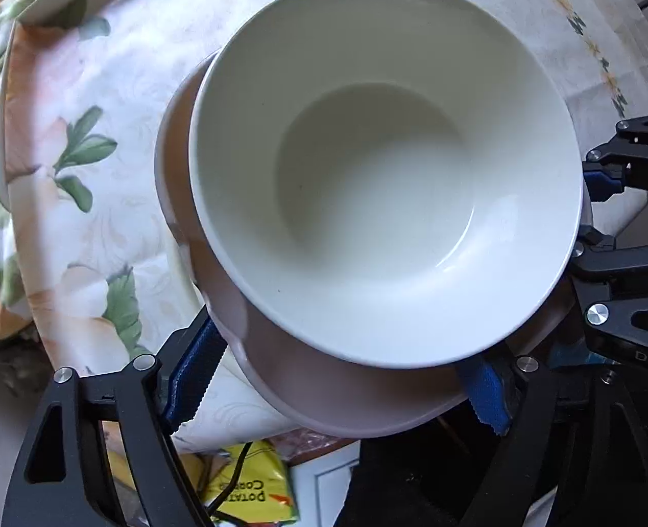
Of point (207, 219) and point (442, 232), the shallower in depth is point (207, 219).
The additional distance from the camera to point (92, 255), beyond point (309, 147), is 3 inches.
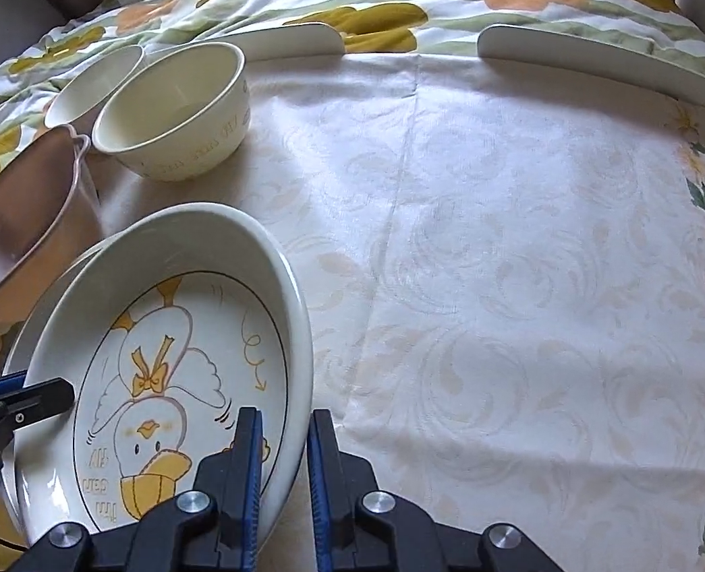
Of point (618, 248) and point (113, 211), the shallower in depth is point (618, 248).
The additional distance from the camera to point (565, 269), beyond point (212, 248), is 1 inch.
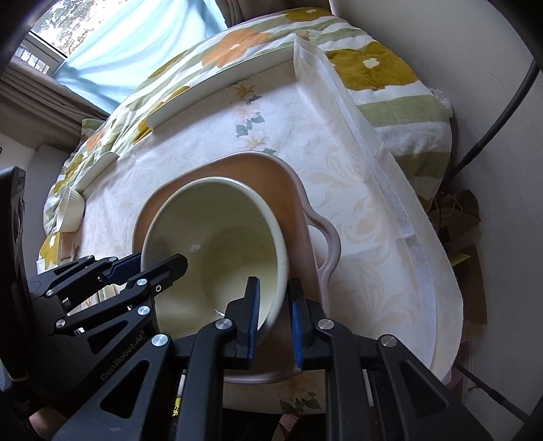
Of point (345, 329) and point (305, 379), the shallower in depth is point (345, 329).
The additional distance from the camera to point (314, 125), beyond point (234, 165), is 2 inches.
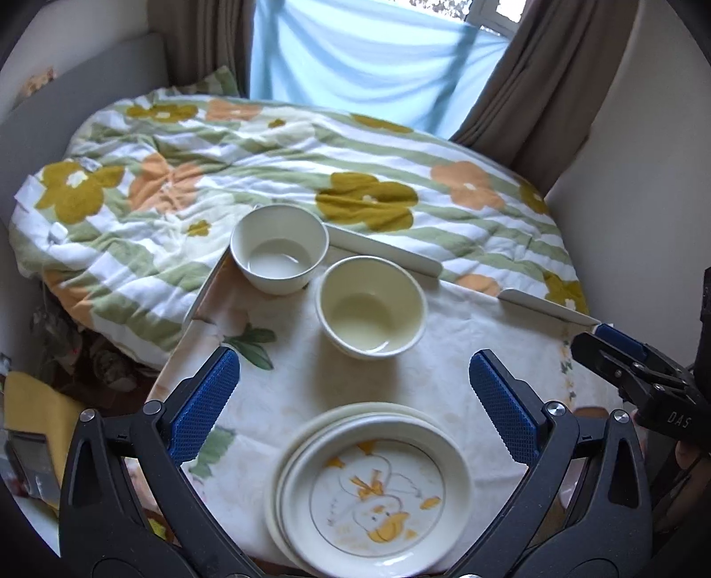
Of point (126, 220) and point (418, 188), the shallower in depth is point (126, 220).
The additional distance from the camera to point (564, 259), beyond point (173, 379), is 24 inches.
